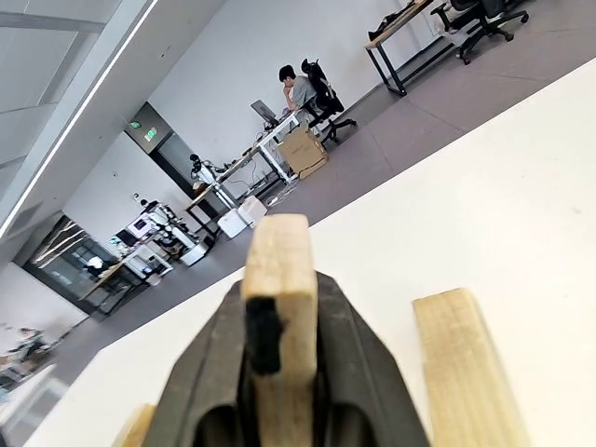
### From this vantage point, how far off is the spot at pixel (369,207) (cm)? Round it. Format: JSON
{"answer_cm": 40}

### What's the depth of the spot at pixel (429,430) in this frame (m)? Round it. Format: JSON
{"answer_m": 0.16}

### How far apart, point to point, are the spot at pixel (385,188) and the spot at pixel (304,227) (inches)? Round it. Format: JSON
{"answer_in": 14}

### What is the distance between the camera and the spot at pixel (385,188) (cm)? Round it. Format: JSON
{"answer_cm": 40}

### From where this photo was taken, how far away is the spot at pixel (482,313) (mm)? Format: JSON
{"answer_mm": 190}

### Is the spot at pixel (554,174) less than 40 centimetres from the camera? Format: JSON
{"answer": true}

